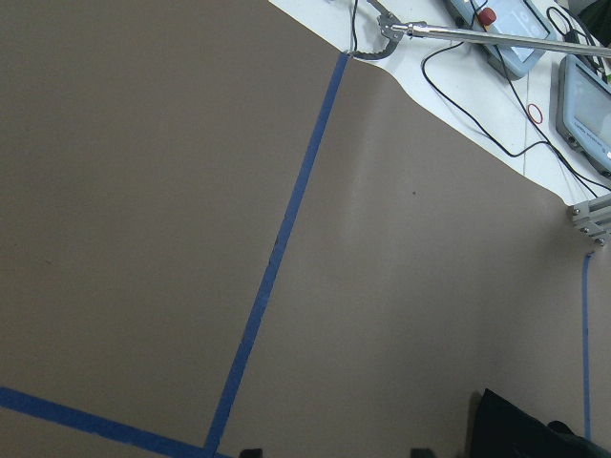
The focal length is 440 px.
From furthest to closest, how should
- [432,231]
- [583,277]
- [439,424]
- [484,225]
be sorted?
1. [583,277]
2. [484,225]
3. [432,231]
4. [439,424]

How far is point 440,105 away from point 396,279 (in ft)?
1.297

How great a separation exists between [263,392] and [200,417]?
48 mm

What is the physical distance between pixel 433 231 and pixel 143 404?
0.311 meters

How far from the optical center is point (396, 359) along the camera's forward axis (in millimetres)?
386

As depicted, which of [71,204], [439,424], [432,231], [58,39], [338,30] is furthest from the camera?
[338,30]

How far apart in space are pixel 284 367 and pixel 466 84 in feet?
2.010

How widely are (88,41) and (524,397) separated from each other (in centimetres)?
50.7

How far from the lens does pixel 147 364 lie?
11.51 inches

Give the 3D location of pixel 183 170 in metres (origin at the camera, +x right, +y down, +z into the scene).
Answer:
(-0.095, -0.048, 0.346)

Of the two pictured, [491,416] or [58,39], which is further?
[491,416]

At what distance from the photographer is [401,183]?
0.454 m

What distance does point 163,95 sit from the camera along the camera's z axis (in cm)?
35.8

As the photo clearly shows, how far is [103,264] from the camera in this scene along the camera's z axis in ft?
0.979

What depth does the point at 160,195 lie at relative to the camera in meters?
0.331

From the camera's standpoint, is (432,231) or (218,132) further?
(432,231)

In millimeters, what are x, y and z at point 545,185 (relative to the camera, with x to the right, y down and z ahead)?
(416, -80, 770)

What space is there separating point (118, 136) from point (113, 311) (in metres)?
0.129

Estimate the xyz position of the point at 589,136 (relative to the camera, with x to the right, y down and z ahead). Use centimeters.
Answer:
(53.7, -18.0, 83.8)

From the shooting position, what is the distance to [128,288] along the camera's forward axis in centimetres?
30.1

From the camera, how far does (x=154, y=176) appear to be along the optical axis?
1.094ft

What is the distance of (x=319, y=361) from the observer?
351mm

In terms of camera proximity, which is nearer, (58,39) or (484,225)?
(58,39)
